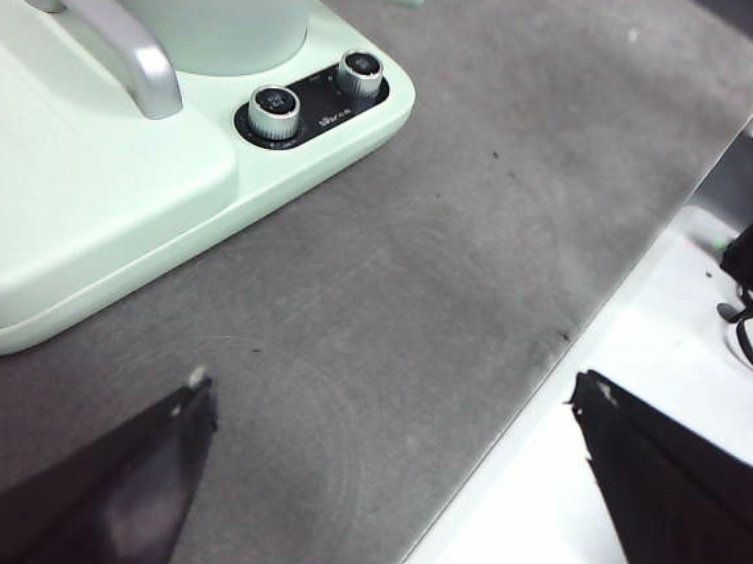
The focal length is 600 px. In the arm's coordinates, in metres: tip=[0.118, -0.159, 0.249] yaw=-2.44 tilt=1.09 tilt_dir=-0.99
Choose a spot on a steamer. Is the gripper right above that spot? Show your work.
Steamer: at (218, 11)
Going straight down, the gripper lands: below the image
Gap right in the image ≈ -0.094 m
Gap up in the image ≈ 0.302 m
Image right, in the arm's axes = (cos(yaw), sin(yaw)) = (cos(-2.44), sin(-2.44)) = (-0.764, -0.645)
Image up, in the arm's axes = (-sin(yaw), cos(yaw)) = (0.645, -0.764)
Move = gap right × image right + gap up × image up = -0.094 × (-0.764, -0.645) + 0.302 × (0.645, -0.764) = (0.267, -0.170) m
Target = tip + move = (0.118, -0.159) + (0.267, -0.170) = (0.385, -0.329) m
Length of the move = √(0.267² + (-0.170)²) = 0.317 m
Lined up (within 0.02 m)? 0.317 ≥ 0.02, so no
